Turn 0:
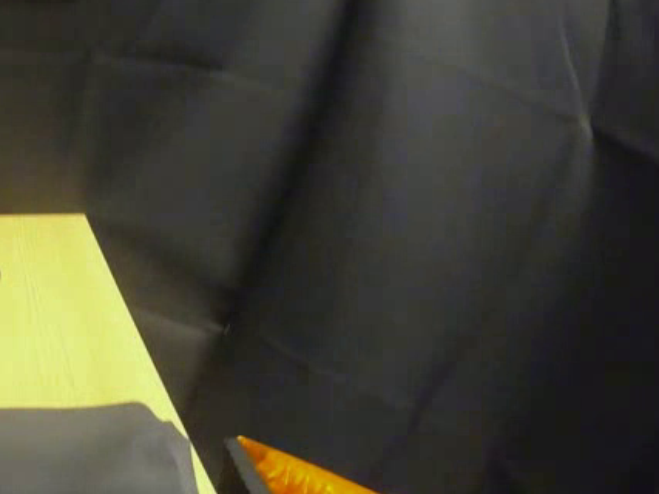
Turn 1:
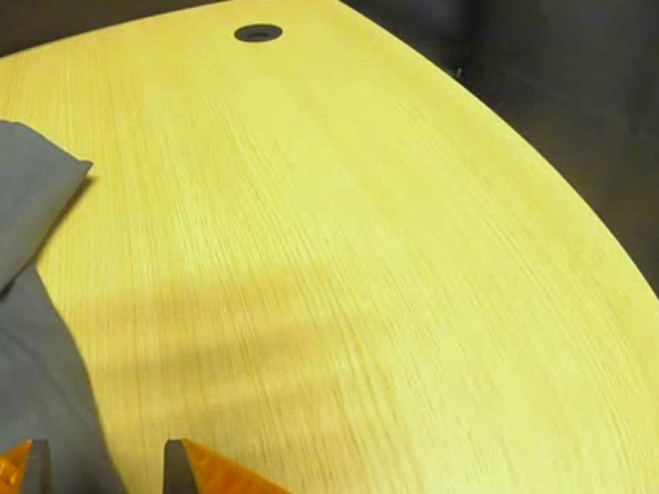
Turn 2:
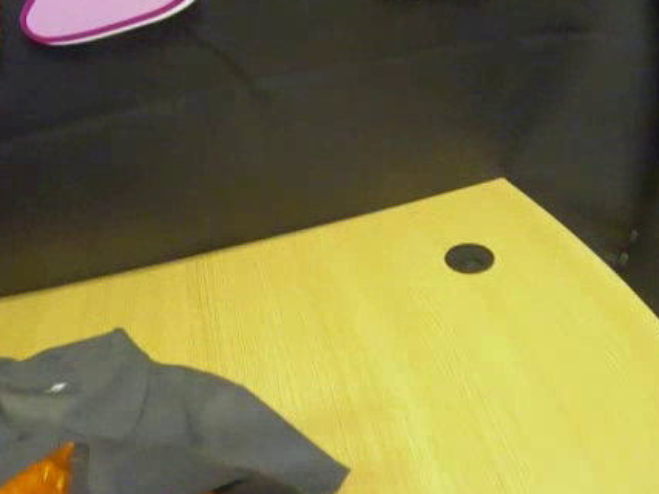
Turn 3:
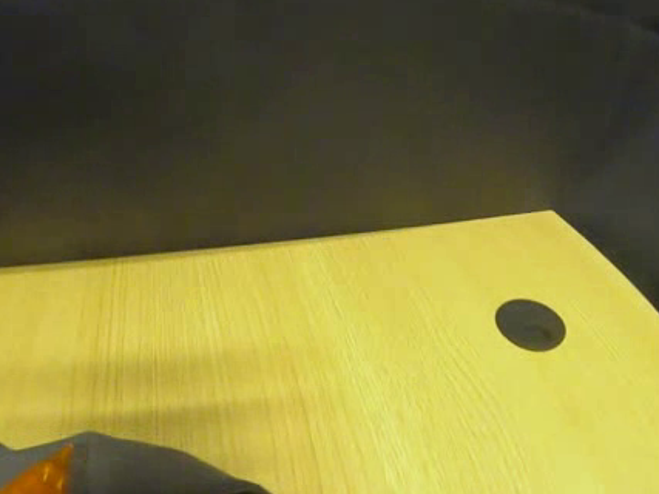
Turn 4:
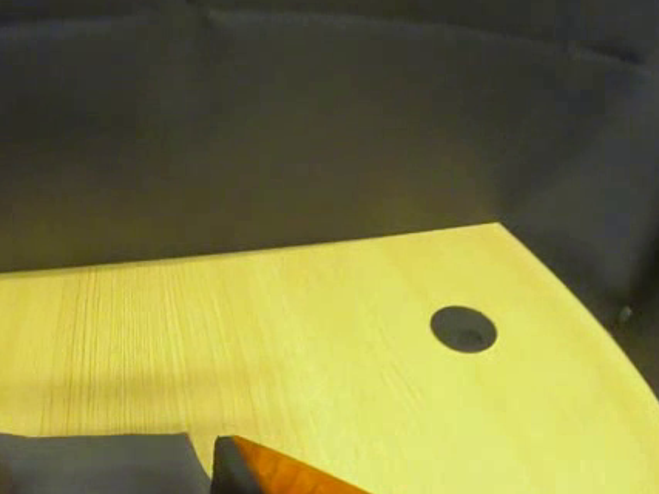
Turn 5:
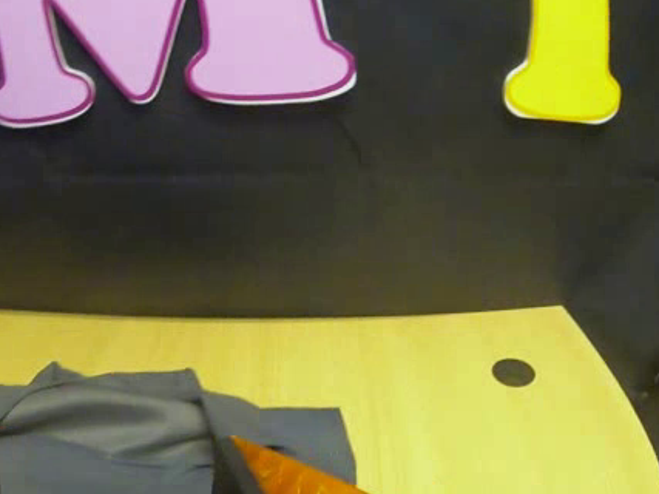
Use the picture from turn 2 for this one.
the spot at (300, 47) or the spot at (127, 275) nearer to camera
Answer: the spot at (300, 47)
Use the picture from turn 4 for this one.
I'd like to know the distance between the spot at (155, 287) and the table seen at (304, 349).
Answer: around 5.2 inches
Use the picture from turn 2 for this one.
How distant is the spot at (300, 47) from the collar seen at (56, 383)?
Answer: around 17.1 inches
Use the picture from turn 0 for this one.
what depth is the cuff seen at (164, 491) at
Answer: around 8.9 inches
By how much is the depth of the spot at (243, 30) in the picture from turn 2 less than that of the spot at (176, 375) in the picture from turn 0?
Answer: 7.7 inches
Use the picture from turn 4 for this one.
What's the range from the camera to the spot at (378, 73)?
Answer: around 12.7 inches
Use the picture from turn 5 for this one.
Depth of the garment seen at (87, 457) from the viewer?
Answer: around 15.2 inches
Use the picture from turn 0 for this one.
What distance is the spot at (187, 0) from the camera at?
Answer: around 16.8 inches
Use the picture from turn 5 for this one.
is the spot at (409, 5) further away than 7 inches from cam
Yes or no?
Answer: yes
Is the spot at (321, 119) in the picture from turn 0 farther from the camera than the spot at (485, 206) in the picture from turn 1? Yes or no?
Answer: yes
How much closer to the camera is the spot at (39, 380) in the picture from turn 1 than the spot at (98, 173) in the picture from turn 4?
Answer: 3.7 inches
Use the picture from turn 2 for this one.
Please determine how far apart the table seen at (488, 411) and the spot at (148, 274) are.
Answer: around 16.7 inches
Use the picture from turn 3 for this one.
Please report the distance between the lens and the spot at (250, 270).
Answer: around 13.7 inches
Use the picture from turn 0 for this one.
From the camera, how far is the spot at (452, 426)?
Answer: around 18.6 inches
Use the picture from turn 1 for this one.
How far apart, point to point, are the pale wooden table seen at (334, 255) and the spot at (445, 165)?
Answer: around 4.9 inches
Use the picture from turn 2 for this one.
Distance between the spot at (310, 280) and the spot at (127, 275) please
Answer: around 9.1 inches
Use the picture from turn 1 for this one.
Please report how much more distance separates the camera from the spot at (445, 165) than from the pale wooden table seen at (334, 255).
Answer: around 2.4 inches
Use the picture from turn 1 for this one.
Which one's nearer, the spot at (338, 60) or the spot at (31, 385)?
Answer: the spot at (31, 385)
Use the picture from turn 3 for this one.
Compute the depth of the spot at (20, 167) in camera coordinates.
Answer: around 9.8 inches
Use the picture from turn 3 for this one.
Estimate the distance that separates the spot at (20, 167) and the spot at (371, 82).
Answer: around 8.8 inches
